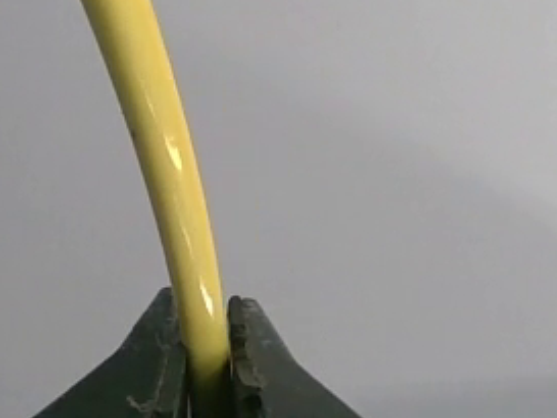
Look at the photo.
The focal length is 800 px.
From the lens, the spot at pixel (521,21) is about 0.472 metres away.
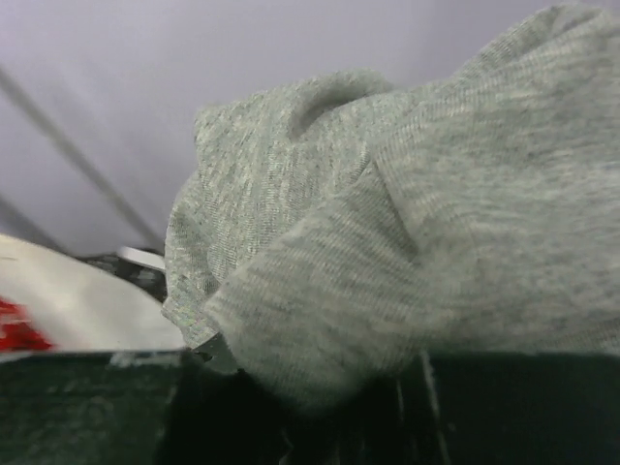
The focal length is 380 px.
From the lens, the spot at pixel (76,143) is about 0.707 metres away.
